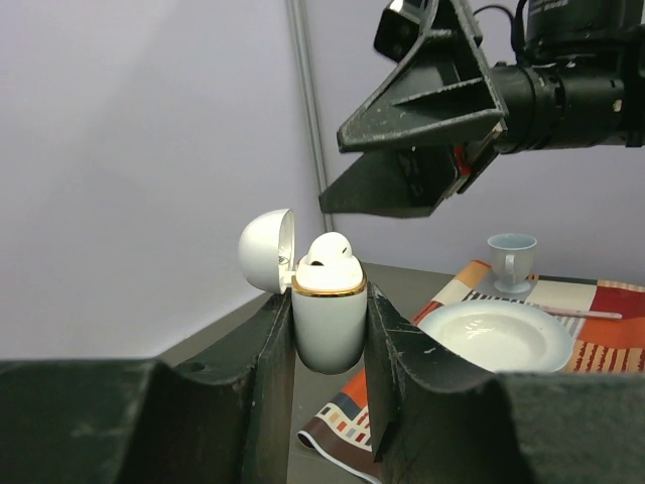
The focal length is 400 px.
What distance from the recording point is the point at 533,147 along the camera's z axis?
267mm

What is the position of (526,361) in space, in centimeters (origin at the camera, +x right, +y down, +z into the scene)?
(27.2, 16.3, 53.5)

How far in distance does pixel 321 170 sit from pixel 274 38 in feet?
1.112

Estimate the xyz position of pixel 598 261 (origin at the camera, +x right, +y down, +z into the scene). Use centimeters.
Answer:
(50.1, 3.5, 72.2)

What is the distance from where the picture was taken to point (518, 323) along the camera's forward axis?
1.975 feet

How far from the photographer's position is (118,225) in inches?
26.88

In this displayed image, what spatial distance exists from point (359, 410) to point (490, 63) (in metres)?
0.657

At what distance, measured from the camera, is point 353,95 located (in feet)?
3.087

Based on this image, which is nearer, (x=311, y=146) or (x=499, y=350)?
(x=499, y=350)

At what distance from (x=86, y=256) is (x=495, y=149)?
65.5cm

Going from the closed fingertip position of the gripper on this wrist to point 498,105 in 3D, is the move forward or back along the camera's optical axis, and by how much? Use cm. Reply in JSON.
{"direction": "forward", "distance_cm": 4.5}

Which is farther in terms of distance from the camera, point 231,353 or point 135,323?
point 135,323

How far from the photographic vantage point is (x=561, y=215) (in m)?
0.737

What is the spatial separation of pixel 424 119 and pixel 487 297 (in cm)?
61.6

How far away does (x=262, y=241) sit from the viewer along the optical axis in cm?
10.8

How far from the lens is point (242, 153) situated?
0.877 meters

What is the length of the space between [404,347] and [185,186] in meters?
0.763

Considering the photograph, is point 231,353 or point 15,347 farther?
point 15,347

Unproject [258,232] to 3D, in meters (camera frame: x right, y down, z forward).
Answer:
(-0.019, -0.003, 0.110)

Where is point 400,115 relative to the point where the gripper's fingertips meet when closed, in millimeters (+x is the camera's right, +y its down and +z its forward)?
(37, -85, 55)

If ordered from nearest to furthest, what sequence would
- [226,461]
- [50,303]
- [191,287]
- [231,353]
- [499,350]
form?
[226,461]
[231,353]
[499,350]
[50,303]
[191,287]

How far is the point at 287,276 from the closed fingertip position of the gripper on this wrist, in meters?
0.035

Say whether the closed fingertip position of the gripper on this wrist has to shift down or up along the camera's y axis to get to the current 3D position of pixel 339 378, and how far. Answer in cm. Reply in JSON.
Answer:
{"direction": "down", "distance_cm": 18.3}

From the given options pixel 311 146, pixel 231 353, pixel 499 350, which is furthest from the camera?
pixel 311 146

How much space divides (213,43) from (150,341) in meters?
0.603

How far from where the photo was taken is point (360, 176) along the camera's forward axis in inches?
10.65

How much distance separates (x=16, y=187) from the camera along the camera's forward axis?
56.5 cm
